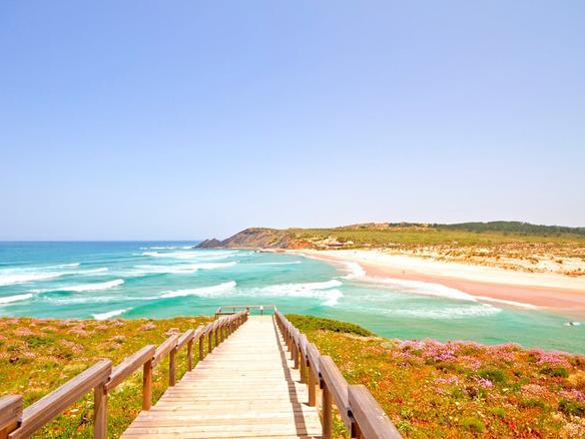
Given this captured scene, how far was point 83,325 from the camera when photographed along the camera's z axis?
19.3 meters

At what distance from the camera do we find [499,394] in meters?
8.63

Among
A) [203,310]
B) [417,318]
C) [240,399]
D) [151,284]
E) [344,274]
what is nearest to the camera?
[240,399]

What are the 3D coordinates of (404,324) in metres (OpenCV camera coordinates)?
(8.19, 7.75, 24.66)

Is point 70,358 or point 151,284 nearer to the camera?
point 70,358

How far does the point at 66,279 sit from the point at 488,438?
61180 mm

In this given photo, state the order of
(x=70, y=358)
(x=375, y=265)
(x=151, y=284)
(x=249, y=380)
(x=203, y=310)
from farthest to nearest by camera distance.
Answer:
(x=375, y=265) → (x=151, y=284) → (x=203, y=310) → (x=70, y=358) → (x=249, y=380)

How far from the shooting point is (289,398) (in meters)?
6.29

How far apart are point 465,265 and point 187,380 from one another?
6096 centimetres

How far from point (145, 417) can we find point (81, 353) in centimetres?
1056

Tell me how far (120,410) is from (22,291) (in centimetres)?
4568

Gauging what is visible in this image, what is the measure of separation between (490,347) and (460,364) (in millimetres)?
4451

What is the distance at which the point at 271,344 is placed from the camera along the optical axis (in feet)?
43.5

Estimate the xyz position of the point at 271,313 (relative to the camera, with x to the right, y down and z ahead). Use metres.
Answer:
(-2.20, 9.91, 34.74)

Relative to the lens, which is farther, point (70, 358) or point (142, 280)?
point (142, 280)

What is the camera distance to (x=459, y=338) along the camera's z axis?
68.9 feet

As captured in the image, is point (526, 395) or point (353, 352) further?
point (353, 352)

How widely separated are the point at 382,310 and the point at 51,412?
29387 millimetres

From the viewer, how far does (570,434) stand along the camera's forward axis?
6.60 metres

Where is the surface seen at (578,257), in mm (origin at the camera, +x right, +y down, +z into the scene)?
(49072, 6564, 58655)

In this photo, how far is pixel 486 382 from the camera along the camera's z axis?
374 inches

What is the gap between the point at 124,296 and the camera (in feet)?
126

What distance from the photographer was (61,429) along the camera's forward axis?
605 centimetres
